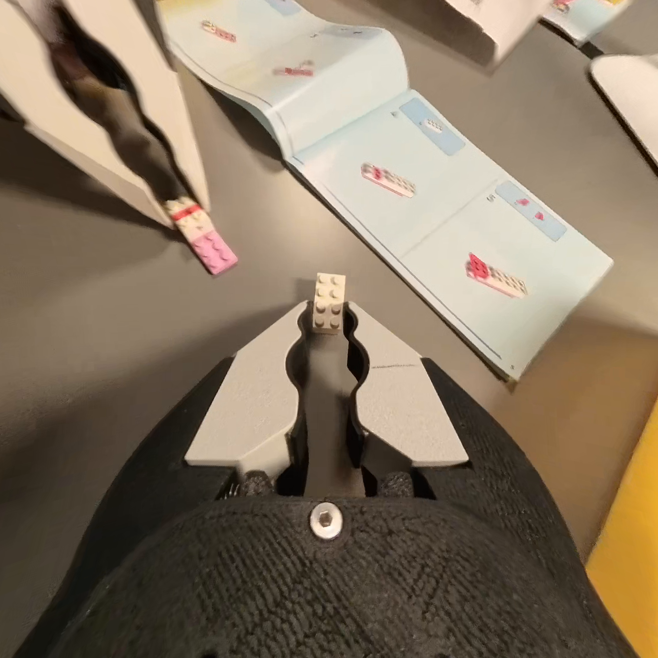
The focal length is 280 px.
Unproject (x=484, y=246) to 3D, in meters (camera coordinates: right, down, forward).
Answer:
(0.103, -0.055, 0.183)

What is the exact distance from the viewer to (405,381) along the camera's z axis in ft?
0.28

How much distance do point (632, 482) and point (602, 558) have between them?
0.135ft

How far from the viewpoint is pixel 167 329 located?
0.15 metres

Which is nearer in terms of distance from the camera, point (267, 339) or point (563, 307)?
point (267, 339)

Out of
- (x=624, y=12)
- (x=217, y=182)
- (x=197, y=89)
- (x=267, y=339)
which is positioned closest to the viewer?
(x=267, y=339)

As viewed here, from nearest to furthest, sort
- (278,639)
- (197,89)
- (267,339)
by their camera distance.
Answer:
(278,639)
(267,339)
(197,89)

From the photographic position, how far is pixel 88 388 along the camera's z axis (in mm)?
135

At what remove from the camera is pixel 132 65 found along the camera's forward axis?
12.6cm

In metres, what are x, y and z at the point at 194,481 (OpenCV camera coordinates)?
(-0.029, 0.033, 0.060)

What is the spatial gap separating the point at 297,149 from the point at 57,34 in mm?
125

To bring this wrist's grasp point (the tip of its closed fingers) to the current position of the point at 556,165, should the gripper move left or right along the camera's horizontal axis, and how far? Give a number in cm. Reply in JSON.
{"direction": "right", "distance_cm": 17.7}

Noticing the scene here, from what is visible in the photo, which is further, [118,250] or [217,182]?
[217,182]

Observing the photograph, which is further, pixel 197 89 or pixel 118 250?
pixel 197 89

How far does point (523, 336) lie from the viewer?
0.17m

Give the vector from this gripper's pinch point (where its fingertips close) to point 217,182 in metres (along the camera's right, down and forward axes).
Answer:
(-0.072, -0.081, 0.025)

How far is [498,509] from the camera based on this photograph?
0.06 metres

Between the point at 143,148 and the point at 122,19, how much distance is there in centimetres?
7.1

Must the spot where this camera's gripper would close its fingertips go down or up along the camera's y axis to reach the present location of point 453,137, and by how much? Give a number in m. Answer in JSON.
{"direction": "up", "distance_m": 0.132}

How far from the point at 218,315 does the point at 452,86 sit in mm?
266

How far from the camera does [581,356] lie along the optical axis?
0.17 metres

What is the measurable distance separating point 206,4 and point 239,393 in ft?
1.10

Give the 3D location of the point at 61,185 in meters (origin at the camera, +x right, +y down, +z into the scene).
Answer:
(-0.162, -0.087, 0.167)

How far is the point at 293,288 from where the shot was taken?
162 millimetres

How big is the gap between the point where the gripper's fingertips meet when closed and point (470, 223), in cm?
11.7

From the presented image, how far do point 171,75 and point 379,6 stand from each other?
245 millimetres

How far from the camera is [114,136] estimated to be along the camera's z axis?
18.2 cm
